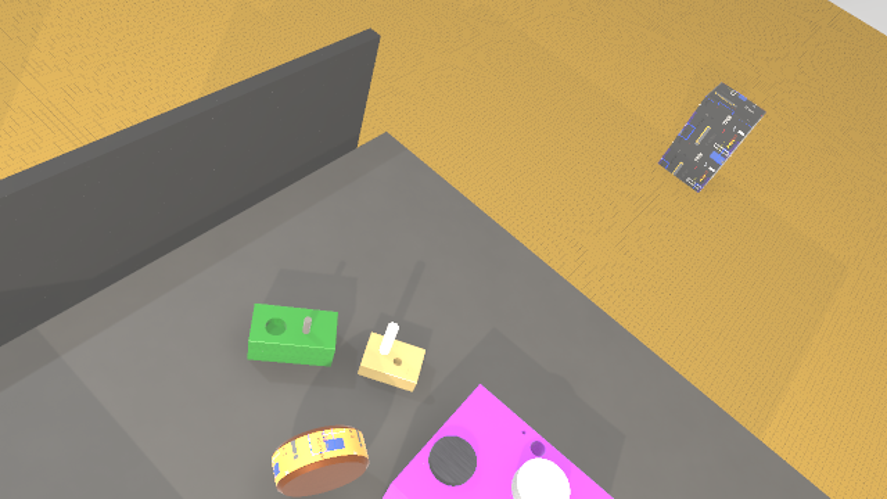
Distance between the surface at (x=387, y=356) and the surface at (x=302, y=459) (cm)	17.1 cm
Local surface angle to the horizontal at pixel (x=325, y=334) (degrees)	0 degrees
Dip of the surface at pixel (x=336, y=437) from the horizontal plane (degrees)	14 degrees
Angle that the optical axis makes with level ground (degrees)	49 degrees
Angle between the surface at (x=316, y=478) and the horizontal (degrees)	90 degrees
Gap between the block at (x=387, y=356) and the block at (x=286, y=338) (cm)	3.0 cm
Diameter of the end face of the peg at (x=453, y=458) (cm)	4.5 cm
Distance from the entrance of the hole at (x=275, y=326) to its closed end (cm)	0.8 cm
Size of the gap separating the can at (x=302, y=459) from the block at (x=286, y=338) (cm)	9.6 cm
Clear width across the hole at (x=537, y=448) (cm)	1.6 cm
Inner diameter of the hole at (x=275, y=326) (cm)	2.1 cm
